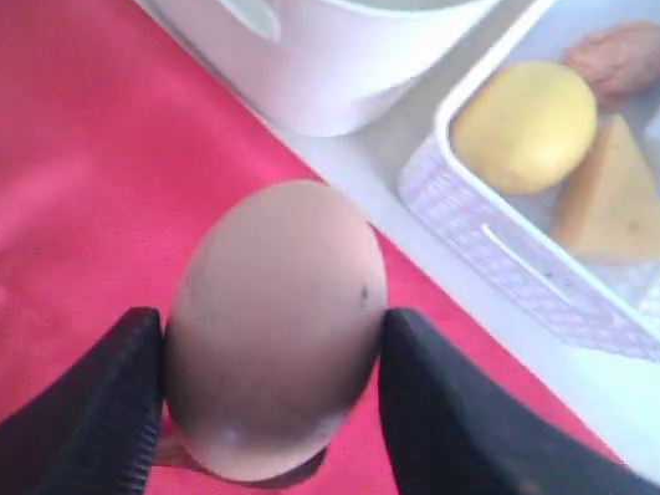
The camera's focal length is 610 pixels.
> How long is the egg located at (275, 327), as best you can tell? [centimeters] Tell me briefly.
Best guess, 5.6 cm.
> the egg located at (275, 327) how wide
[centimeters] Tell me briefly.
My estimate is 3.7 cm.
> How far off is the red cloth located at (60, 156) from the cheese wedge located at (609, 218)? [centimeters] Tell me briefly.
approx 25.4 cm
